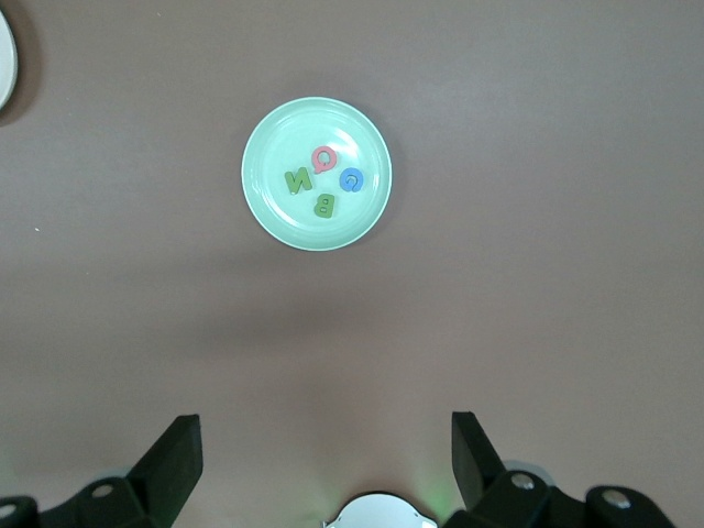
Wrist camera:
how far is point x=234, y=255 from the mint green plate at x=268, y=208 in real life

9.0 cm

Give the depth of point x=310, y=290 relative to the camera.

61.8 cm

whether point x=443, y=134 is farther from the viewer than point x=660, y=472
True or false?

False

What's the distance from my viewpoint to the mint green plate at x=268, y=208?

58.5 cm

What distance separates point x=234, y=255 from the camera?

61.4 cm

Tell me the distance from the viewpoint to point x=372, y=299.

61.6 cm

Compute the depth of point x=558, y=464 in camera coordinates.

65.6 cm

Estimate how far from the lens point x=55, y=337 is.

66.1 cm

